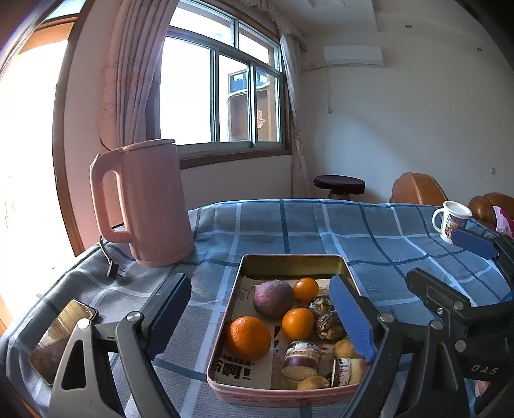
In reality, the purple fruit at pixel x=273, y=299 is 5.0 cm wide.
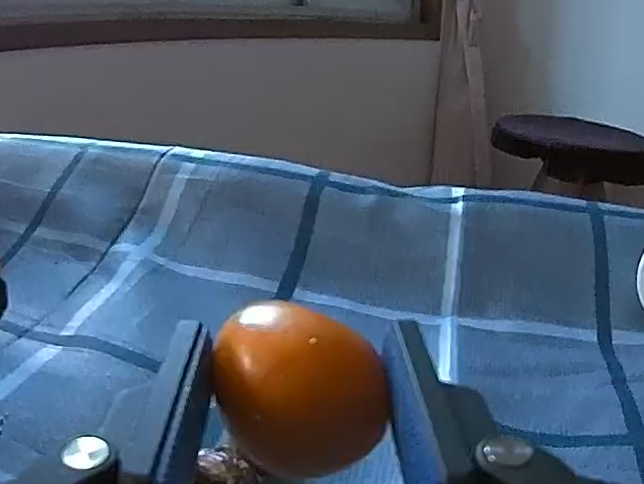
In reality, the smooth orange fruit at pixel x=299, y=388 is 3.2 cm wide.
